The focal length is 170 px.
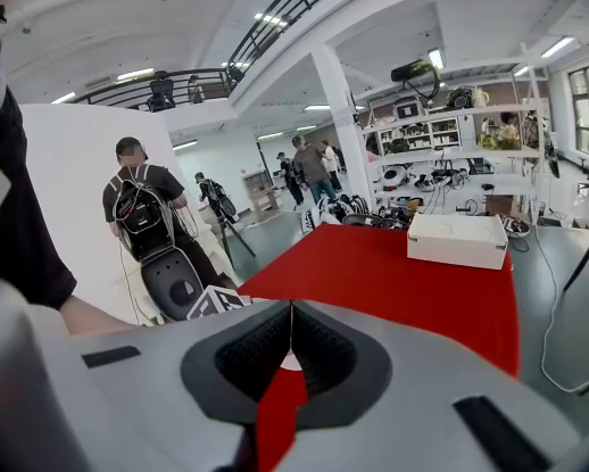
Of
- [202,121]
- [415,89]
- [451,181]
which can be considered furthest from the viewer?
[202,121]

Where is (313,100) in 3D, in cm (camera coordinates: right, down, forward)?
(52.1, -374.7, 392.7)

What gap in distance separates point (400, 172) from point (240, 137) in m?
4.431

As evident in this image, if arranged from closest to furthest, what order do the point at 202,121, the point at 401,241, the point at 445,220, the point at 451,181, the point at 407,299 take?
the point at 407,299 < the point at 445,220 < the point at 401,241 < the point at 451,181 < the point at 202,121

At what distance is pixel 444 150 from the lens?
1.334 meters

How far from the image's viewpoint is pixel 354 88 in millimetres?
3336

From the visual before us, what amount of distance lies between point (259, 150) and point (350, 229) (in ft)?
16.178

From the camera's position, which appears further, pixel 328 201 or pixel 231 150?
pixel 231 150

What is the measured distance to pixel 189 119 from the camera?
260.9cm

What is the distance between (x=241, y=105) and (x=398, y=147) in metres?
3.775

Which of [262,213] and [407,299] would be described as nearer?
[407,299]

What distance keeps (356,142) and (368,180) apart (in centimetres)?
51.9

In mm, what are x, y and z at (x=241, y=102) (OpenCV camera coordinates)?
(-1089, -2669, 2809)

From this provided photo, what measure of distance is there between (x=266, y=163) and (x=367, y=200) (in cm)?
372.1

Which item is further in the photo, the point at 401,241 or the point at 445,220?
the point at 401,241

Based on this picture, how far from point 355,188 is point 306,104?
3639mm

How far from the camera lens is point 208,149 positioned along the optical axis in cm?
404.1

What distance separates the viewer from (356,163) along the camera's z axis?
201.2 cm

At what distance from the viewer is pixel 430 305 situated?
29.0cm

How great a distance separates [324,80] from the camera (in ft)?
5.272

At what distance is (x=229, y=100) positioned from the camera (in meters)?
2.927

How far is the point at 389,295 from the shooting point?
358 millimetres

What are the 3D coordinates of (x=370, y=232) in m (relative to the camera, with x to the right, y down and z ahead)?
(0.283, -0.010, 0.614)
